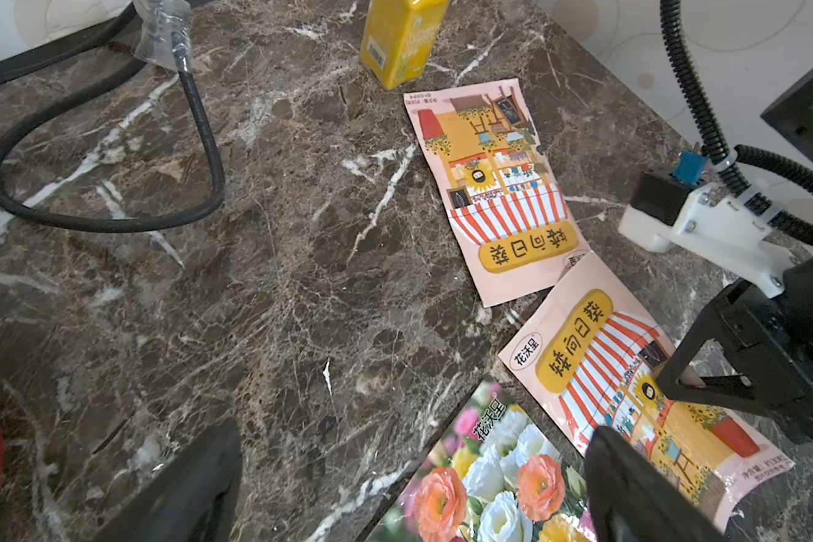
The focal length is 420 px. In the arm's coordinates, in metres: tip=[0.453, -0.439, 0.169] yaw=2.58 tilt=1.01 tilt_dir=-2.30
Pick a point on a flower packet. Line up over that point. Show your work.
Flower packet: pixel (489, 515)
Spot straight below the gripper: (334, 458)
Offset right in the image: about 0.088 m
Offset up in the image: about -0.026 m
Image right, in the arm's axes = (cos(yaw), sin(yaw)) = (cos(2.58), sin(2.58)) = (-0.846, 0.533)
Image up, in the arm's axes = (-sin(yaw), cos(yaw)) = (-0.533, -0.846)
Move = offset right * image right + offset up * image up = 0.088 * (-0.846, 0.533) + (-0.026) * (-0.533, -0.846) = (-0.061, 0.069) m
Goal = tip + move = (0.453, -0.439) + (-0.061, 0.069) = (0.392, -0.370) m
Length of the move = sqrt((-0.061)^2 + 0.069^2) = 0.092 m
Already lined up (within 0.02 m)? 0.092 >= 0.02, so no
